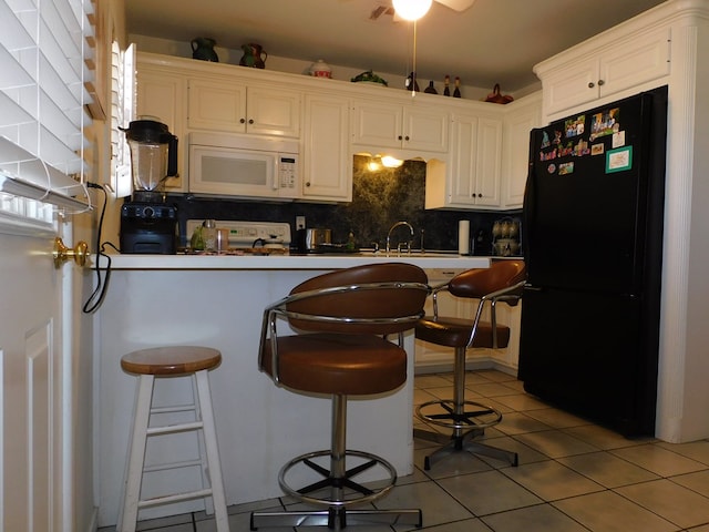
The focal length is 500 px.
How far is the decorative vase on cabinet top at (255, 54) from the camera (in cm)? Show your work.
Endpoints: (240, 57), (267, 57)
Actual size ≈ 20.3 cm
Apparent size = 267 - 240 = 27 px
Depth = focal length · actual size / apparent size = 500 · 20.3 / 27 = 375.9 cm
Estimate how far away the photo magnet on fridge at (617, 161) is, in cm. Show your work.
Endpoints: (619, 147), (619, 171)
Actual size ≈ 13.2 cm
Apparent size = 171 - 147 = 24 px
Depth = focal length · actual size / apparent size = 500 · 13.2 / 24 = 275.0 cm
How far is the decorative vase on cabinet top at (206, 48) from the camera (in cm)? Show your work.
Endpoints: (191, 56), (218, 56)
Actual size ≈ 19.6 cm
Apparent size = 218 - 191 = 27 px
Depth = focal length · actual size / apparent size = 500 · 19.6 / 27 = 363.0 cm
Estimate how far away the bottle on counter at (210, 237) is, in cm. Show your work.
Endpoints: (208, 219), (211, 252)
Actual size ≈ 16.8 cm
Apparent size = √((211 - 208)² + (252 - 219)²) = 33 px
Depth = focal length · actual size / apparent size = 500 · 16.8 / 33 = 254.5 cm
